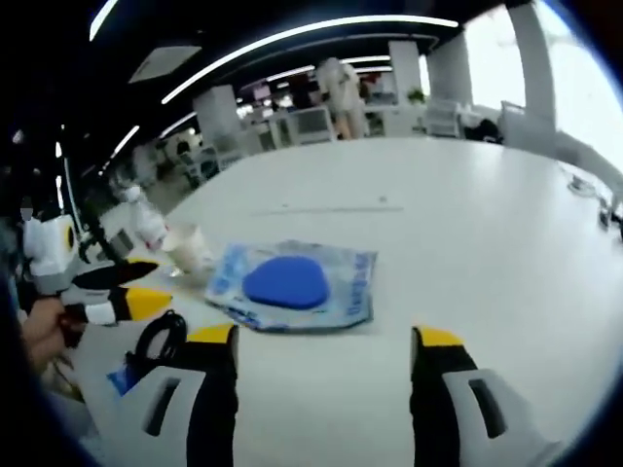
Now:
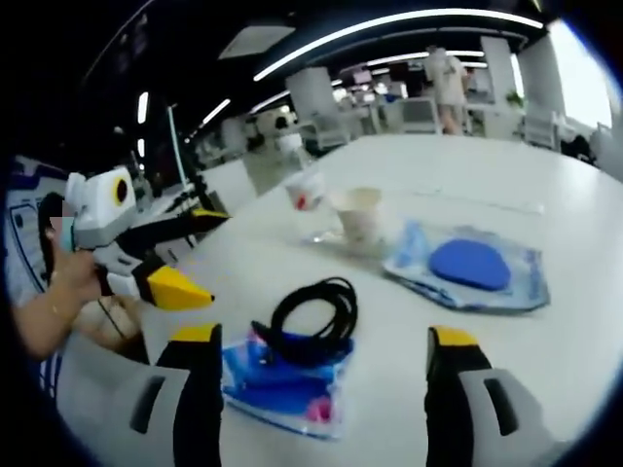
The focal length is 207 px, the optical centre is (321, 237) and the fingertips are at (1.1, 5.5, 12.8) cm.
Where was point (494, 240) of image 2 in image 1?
[318, 252]
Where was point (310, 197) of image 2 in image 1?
[152, 239]
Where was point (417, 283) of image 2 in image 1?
[229, 308]
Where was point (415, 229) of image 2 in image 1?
[238, 253]
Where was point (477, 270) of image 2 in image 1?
[289, 289]
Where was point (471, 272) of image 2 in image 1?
[282, 292]
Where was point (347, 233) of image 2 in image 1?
[180, 268]
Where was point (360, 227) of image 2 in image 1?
[185, 261]
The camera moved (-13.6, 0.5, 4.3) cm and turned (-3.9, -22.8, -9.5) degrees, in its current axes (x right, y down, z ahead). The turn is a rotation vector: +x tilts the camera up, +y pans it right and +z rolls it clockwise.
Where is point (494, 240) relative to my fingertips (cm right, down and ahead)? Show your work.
Same point in image 1: (318, 252)
Lens distortion: too large to triangulate
Depth ≈ 21.0 cm
Right of the camera ≈ 23.6 cm
Down from the camera ≈ 0.5 cm
From the fingertips = (right, down, depth) − fingertips = (23.6, 0.5, 21.0) − (1.1, 5.5, 12.8) = (22.5, -5.0, 8.2) cm
Between the fingers? no
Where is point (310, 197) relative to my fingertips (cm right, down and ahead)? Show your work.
Same point in image 1: (152, 239)
Lens distortion: too large to triangulate
Depth ≈ 30.1 cm
Right of the camera = (x − centre x) × depth / focal length = (310 − 321) × 30.1 / 207 = -1.6 cm
Down from the camera = (y − centre y) × depth / focal length = (197 − 237) × 30.1 / 207 = -5.8 cm
From the fingertips = (right, down, depth) − fingertips = (-1.6, -5.8, 30.1) − (1.1, 5.5, 12.8) = (-2.7, -11.3, 17.3) cm
Between the fingers? no
